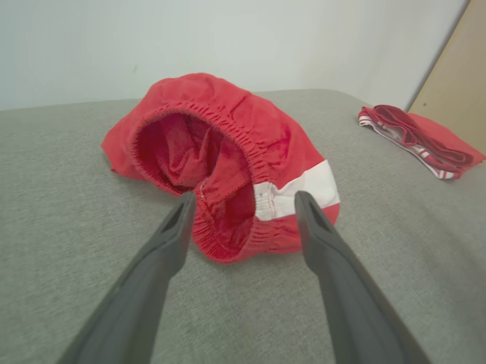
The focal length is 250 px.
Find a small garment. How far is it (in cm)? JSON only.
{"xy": [447, 155], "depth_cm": 35.2}
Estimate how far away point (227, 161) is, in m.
0.161
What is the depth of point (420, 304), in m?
0.197
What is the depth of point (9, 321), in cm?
12.1
